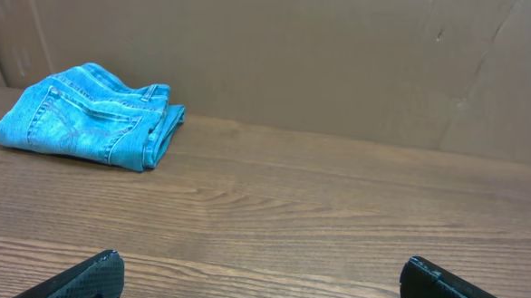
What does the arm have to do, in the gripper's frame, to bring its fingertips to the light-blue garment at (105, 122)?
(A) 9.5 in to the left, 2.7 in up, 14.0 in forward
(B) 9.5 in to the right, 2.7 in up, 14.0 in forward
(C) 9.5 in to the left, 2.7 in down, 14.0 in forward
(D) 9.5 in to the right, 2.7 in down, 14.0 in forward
(C)
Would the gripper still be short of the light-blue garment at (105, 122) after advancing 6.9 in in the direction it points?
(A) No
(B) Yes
(B)
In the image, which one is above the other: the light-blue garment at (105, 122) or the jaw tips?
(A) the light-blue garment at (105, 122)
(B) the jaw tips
(A)
